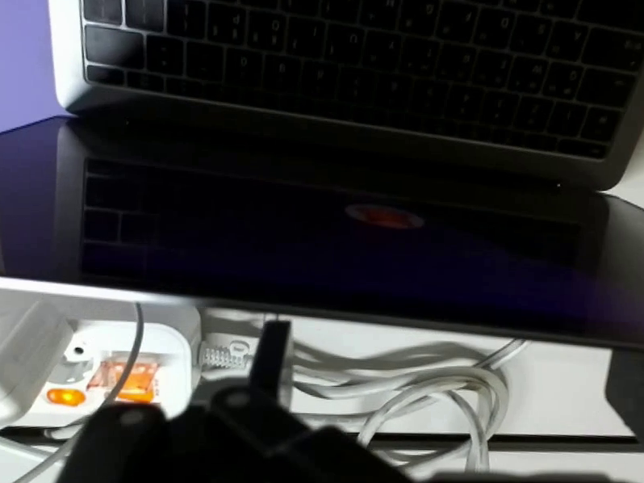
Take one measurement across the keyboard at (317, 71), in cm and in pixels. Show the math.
Actual size ≈ 27.6 cm
Edges: (85, 71), (637, 71)
Size in pixels = 637 − 85 = 552 px
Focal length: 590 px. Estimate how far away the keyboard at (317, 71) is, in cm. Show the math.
Distance = focal length × actual size / size in pixels = 590 × 27.6 / 552 = 29.5 cm
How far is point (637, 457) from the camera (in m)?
0.467
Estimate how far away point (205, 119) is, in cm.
30.3
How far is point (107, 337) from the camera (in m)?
0.327
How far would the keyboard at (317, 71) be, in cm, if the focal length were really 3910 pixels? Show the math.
Distance = focal length × actual size / size in pixels = 3910 × 27.6 / 552 = 195.5 cm
